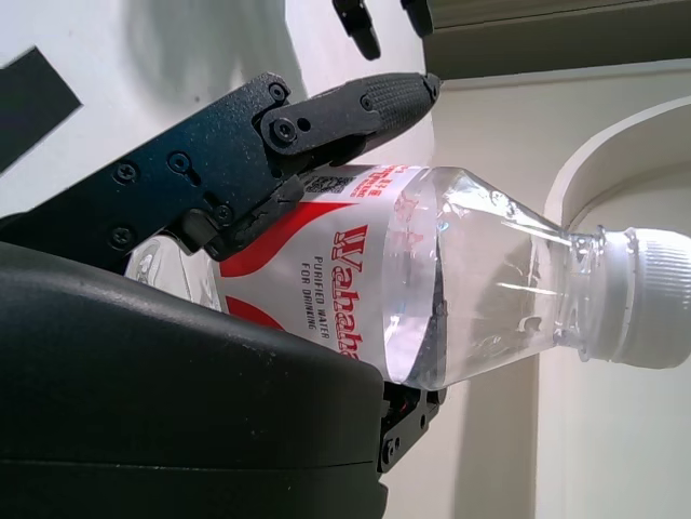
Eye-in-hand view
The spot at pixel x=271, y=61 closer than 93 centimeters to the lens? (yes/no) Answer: yes
